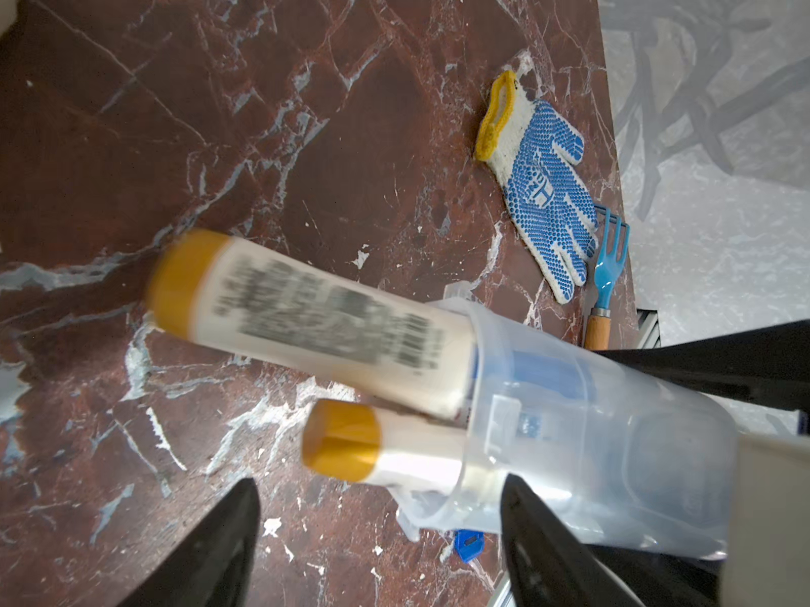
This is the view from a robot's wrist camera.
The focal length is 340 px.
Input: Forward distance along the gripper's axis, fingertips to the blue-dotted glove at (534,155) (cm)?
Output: Ignoring sideways offset, the blue-dotted glove at (534,155) is ahead of the fingertips along the gripper's pointing direction by 26.4 cm.
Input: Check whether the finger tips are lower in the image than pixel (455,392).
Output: Yes.
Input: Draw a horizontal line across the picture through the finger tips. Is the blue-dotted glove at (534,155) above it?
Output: Yes.
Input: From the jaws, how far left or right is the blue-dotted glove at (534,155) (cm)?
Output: Measured left/right from the fingertips, the blue-dotted glove at (534,155) sits 13.9 cm right.
